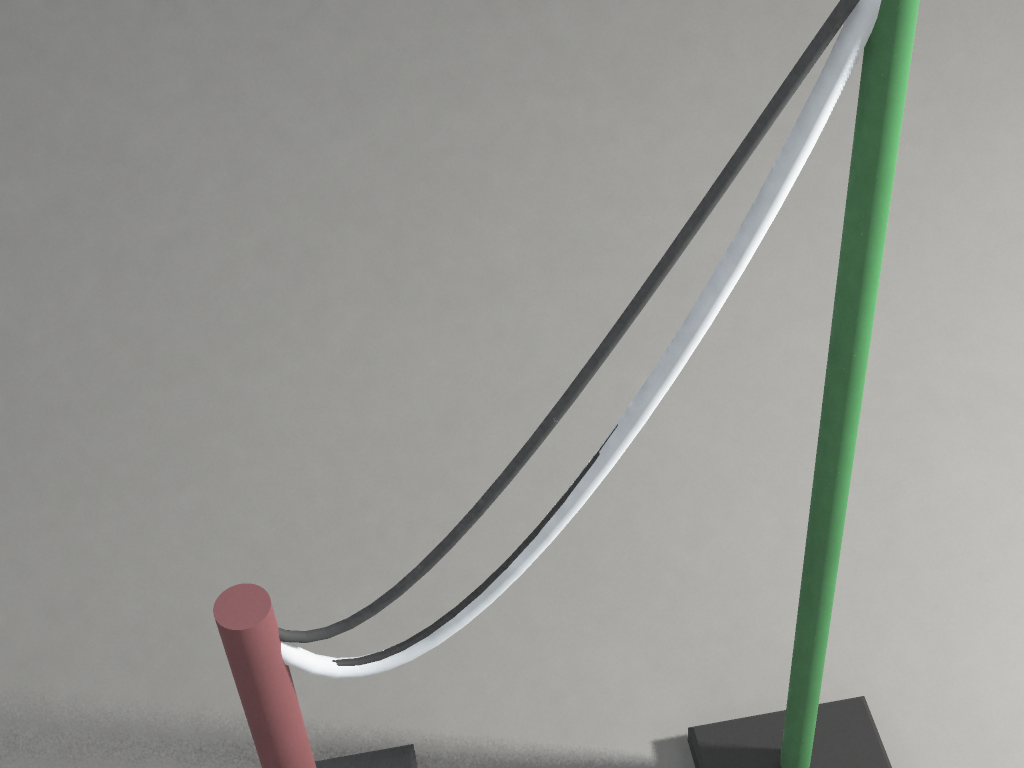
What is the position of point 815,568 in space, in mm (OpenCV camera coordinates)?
(112, 68, 587)

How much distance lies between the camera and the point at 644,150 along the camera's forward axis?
3.377ft

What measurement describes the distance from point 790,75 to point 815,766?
0.363 m

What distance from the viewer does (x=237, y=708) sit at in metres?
0.747

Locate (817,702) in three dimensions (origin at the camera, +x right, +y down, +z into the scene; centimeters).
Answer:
(12.5, 13.1, 65.3)

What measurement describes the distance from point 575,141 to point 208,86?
0.266 meters

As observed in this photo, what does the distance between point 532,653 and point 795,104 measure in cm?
46.6

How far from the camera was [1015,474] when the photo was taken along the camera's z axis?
82.0 centimetres

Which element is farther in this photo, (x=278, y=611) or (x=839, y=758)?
(x=278, y=611)

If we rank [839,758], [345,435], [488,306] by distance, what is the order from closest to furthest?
[839,758] < [345,435] < [488,306]

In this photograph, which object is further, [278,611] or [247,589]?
[278,611]

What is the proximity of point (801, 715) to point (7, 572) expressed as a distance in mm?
410

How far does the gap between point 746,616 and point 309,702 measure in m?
0.212

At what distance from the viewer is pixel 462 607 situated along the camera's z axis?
0.574m

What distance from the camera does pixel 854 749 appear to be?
696 millimetres

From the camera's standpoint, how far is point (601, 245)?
3.168 ft

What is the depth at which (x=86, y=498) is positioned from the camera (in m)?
0.845

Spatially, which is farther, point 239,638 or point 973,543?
point 973,543

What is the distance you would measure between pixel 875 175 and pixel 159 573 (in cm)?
47.6

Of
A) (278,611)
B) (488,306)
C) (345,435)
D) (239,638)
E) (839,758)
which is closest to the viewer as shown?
(239,638)

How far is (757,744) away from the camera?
27.58 inches

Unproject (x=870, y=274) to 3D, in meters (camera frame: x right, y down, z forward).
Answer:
(0.109, -0.033, 0.484)

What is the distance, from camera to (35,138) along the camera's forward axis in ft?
3.532
